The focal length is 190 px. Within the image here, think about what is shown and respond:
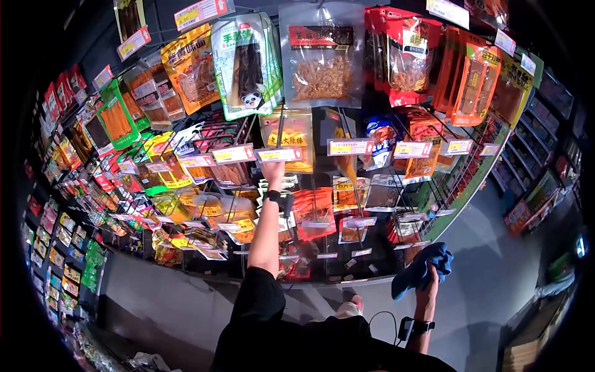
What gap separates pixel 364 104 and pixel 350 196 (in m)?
0.478

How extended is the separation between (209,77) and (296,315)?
1.764 meters

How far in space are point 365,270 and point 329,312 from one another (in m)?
0.451

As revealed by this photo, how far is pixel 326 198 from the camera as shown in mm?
764

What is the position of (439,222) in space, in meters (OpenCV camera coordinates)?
(0.764, 0.228, 0.869)

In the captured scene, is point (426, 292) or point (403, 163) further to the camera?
point (403, 163)

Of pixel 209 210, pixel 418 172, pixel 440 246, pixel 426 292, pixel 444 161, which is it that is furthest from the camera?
pixel 209 210

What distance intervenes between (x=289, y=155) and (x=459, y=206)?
31.94 inches

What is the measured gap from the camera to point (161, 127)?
49.3 centimetres

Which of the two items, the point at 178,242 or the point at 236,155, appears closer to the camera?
the point at 236,155

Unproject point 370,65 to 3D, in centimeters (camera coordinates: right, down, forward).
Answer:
(19.1, -34.2, 45.5)

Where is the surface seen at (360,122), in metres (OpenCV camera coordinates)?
(0.176, -0.191, 0.572)

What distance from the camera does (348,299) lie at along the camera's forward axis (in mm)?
1385

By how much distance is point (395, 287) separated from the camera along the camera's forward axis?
489 mm

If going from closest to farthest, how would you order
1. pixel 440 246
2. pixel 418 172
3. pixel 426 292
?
pixel 426 292 < pixel 440 246 < pixel 418 172

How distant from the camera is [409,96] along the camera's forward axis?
15.54 inches

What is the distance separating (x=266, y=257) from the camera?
1.334 ft

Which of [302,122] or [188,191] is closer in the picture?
[302,122]

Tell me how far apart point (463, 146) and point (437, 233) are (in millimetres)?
735

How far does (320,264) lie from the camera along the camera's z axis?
4.394ft

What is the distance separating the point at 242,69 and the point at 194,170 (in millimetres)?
471

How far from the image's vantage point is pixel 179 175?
27.13 inches

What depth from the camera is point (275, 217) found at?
0.508 metres
